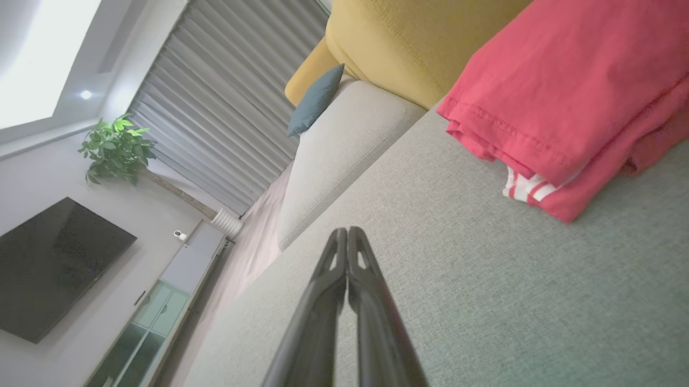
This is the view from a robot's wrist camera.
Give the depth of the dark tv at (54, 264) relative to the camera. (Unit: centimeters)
The dark tv at (54, 264) lies at roughly 200.2 cm from the camera.
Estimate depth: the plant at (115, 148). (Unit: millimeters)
The distance from the camera to the plant at (115, 148) is 2812 mm.
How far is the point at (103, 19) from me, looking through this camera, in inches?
The distance between the lens and the point at (103, 19) is 99.0 in.
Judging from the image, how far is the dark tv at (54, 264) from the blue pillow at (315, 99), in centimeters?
The Euclidean distance from the dark tv at (54, 264) to the blue pillow at (315, 99) measures 242.8 cm.
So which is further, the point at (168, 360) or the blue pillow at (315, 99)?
Comparing how far the point at (168, 360) and the blue pillow at (315, 99) are from the camera, the farther is the point at (168, 360).
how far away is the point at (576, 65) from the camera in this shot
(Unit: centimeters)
Measured from the camera, the point at (576, 65) is 15.7 cm away.
